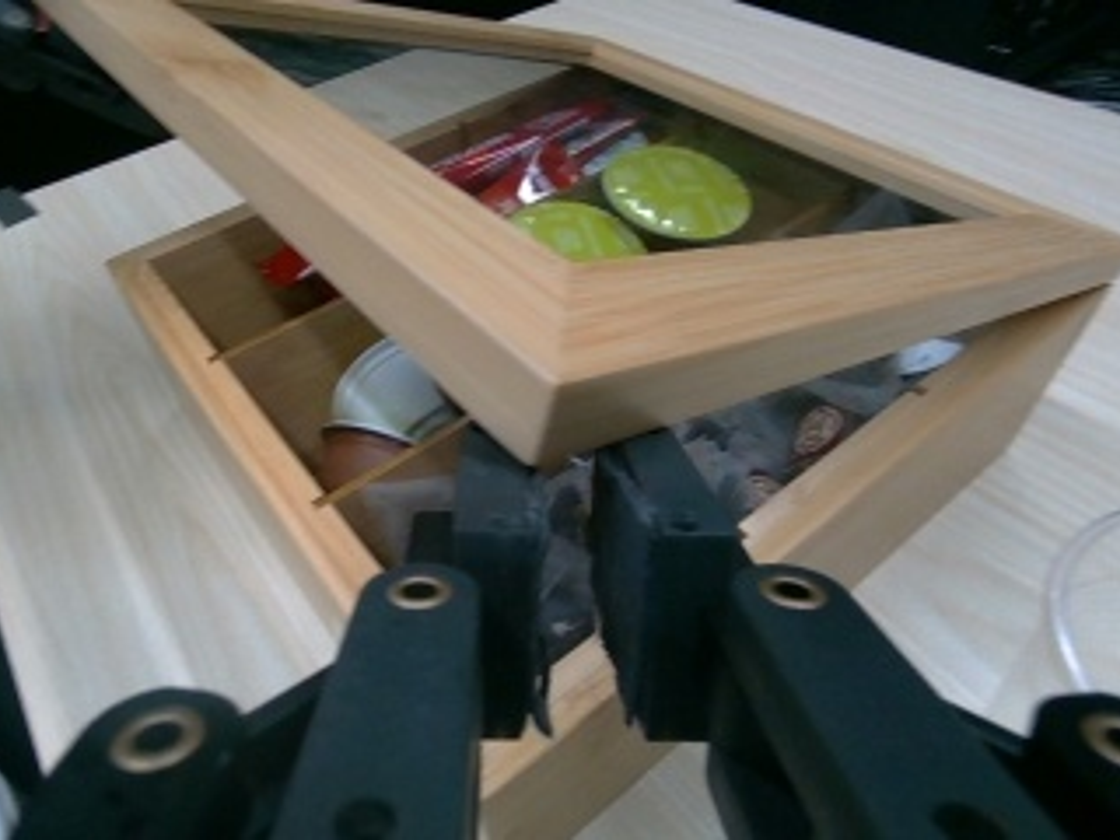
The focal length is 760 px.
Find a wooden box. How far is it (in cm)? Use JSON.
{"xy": [523, 323], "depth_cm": 8.8}
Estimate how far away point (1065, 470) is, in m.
0.266
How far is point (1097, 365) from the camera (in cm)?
30.0
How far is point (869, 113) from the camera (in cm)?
45.3
